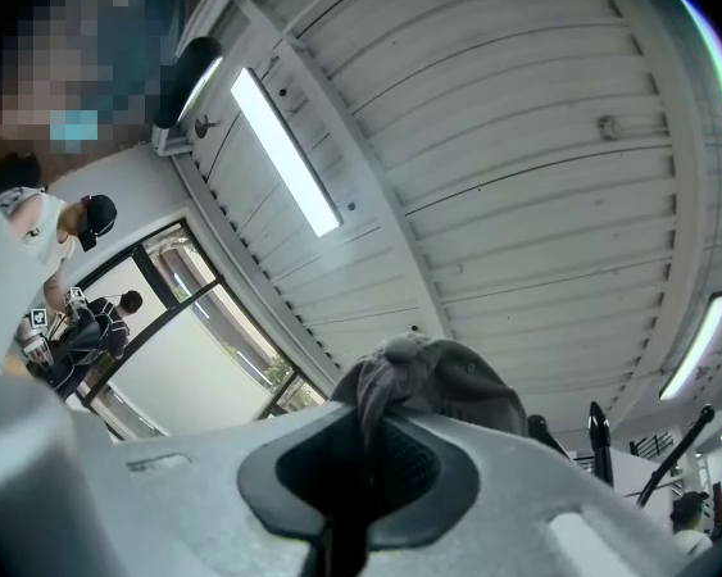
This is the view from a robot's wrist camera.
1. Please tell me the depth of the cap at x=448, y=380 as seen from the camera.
10.4 centimetres.
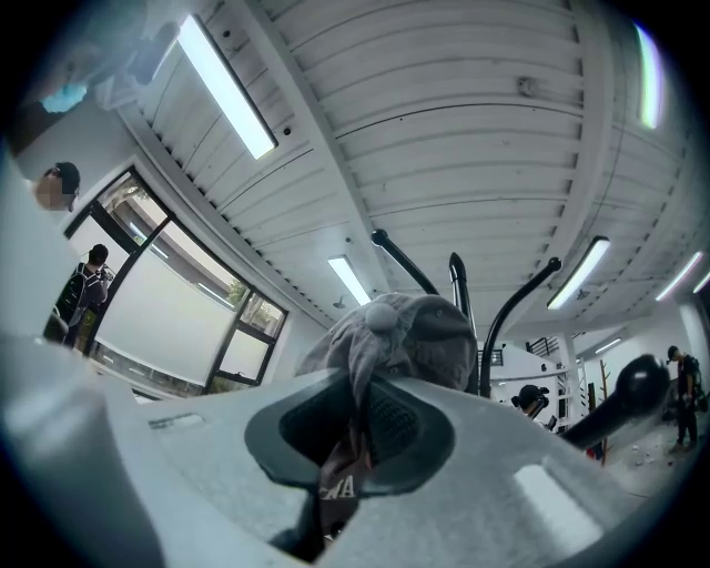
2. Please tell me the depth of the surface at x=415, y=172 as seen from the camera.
103.8 centimetres.
